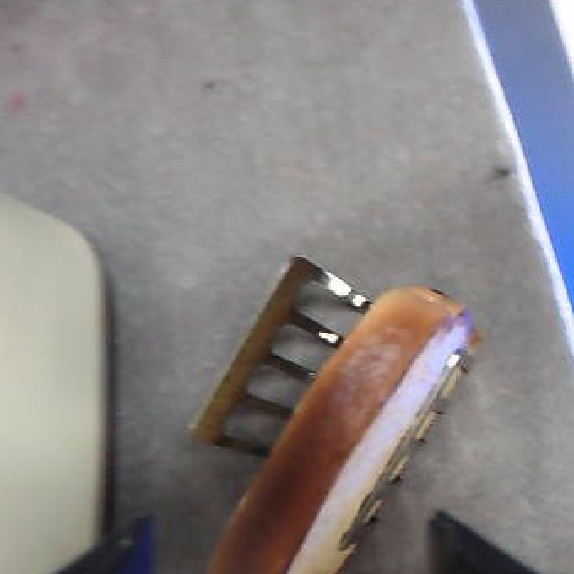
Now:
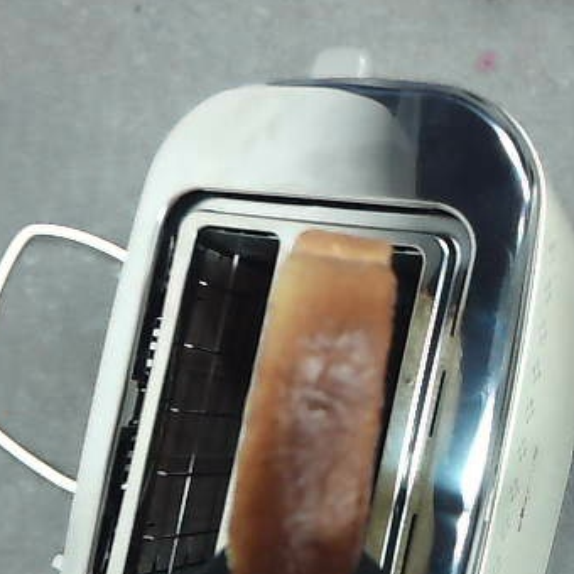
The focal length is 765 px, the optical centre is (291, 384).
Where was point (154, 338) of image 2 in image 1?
out of view
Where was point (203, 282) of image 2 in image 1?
out of view
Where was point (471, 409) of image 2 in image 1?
out of view
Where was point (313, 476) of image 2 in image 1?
out of view
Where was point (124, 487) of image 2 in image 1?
out of view
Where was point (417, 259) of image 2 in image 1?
out of view
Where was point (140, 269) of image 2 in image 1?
out of view
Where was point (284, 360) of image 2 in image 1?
out of view
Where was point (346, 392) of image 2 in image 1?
out of view
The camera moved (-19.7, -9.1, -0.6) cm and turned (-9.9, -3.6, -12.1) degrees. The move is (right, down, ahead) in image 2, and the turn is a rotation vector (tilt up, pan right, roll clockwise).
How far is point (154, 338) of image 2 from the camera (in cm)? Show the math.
Match in image 1: out of view, so can't triangulate
Depth ~ 29.1 cm
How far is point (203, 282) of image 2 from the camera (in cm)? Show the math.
Match in image 1: out of view, so can't triangulate
Depth ~ 29.8 cm
